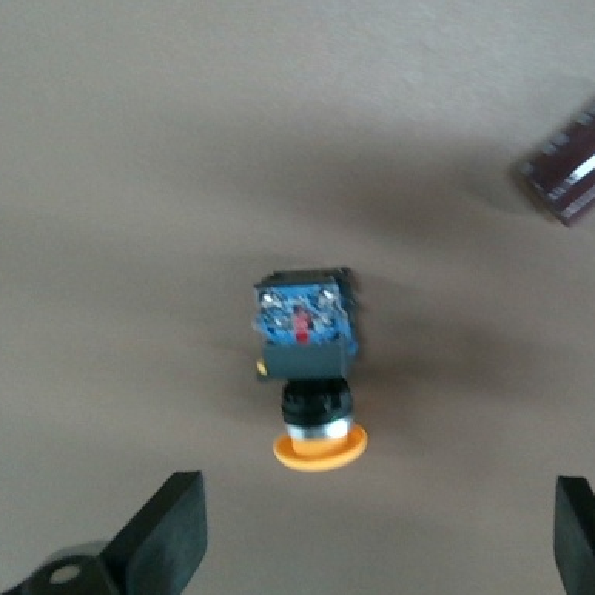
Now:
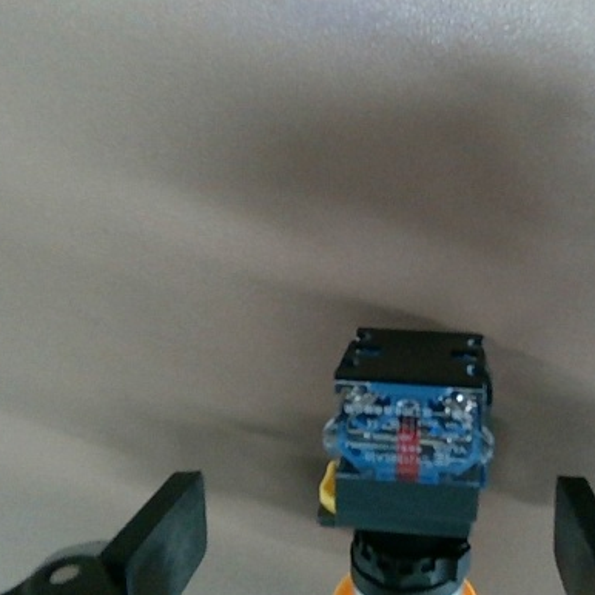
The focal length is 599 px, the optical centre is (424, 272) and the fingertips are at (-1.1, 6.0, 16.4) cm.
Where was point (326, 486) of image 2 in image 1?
[259, 359]
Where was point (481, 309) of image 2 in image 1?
[346, 251]
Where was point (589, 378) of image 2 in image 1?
[419, 287]
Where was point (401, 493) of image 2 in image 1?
[301, 353]
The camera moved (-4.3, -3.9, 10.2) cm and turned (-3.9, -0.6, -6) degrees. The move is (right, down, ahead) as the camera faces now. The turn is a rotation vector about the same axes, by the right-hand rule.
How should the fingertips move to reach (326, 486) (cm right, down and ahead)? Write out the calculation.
Same point in image 1: (259, 359)
Lens distortion: small
Without the rotation = (259, 359) rotated by (3.9, 0.6, 6) degrees = (261, 300)
Disparity in y = 300 - 486 = -186 px
Pixels from centre = 300 - 272 = 28 px
Depth = (focal length × move down - pixels from centre × move ahead) / disparity = (599 × (-3.9) - 28 × 10.2) / (-186) = (-2336.1 - 285.6) / (-186) = -2621.7 / (-186) = 14.1 cm
Right of the camera = (x - centre x) × depth / focal length = (326 - 424) × 14.1 / 599 = -2.3 cm
Down from the camera = (y - centre y) × depth / focal length = (486 - 272) × 14.1 / 599 = 5.0 cm
From the fingertips = (right, down, depth) - fingertips = (-2.3, 5.0, 14.1) - (-1.1, 6.0, 16.4) = (-1.2, -1.0, -2.3) cm
Between the fingers? maybe
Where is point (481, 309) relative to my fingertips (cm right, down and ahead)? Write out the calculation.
Same point in image 1: (346, 251)
Lens distortion: small
Without the rotation = (346, 251) rotated by (3.9, 0.6, 6) degrees = (357, 202)
Disparity in x = 357 - 481 = -124 px
Pixels from centre = 357 - 424 = -67 px
Depth = (focal length × move right - pixels from centre × move ahead) / disparity = (599 × (-4.3) - (-67) × 10.2) / (-124) = (-2575.7 - (-683.4)) / (-124) = -1892.3 / (-124) = 15.3 cm
Right of the camera = (x - centre x) × depth / focal length = (481 - 424) × 15.3 / 599 = 1.5 cm
Down from the camera = (y - centre y) × depth / focal length = (309 - 272) × 15.3 / 599 = 0.9 cm
From the fingertips = (right, down, depth) - fingertips = (1.5, 0.9, 15.3) - (-1.1, 6.0, 16.4) = (2.6, -5.1, -1.1) cm
Between the fingers? no
